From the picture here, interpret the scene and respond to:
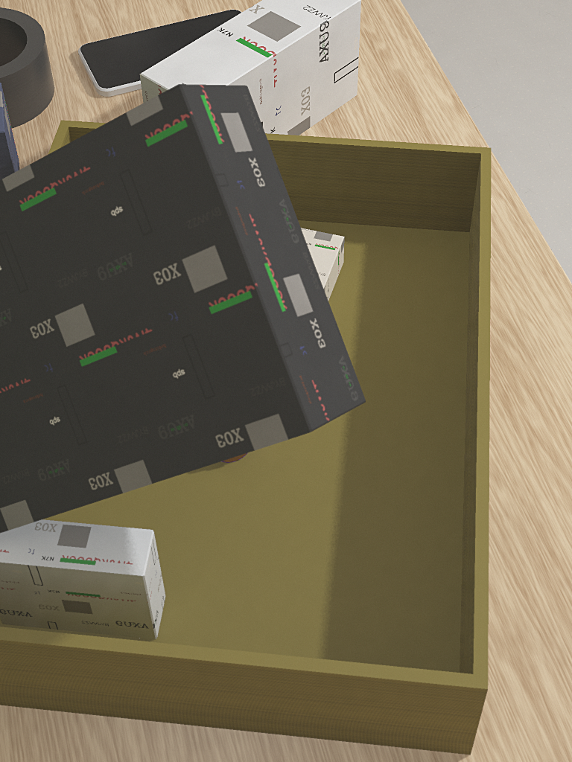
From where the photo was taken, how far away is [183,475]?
72.5 cm

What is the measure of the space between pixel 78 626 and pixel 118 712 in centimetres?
5.5

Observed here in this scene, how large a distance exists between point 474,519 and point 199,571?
16.2 cm

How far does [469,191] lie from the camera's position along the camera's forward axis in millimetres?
834

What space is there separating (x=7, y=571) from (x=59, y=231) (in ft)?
0.604

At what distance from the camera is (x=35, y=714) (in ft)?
2.062

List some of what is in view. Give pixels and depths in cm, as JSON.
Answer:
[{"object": "box", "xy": [81, 579], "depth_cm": 61.0}]

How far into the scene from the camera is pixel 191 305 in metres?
0.522

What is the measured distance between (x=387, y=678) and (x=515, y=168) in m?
1.544

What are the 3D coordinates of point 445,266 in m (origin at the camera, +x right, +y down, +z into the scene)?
(0.113, -0.081, 0.841)

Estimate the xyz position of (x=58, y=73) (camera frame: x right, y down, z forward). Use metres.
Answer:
(-0.191, -0.258, 0.999)

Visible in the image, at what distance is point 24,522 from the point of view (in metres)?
0.595

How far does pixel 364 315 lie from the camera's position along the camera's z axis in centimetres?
81.0

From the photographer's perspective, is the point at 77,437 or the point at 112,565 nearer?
the point at 77,437

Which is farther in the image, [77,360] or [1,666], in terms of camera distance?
[1,666]

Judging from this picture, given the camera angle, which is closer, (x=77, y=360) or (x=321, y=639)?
(x=77, y=360)

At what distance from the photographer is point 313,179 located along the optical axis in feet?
2.764

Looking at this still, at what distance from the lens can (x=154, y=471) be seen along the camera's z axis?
550 millimetres
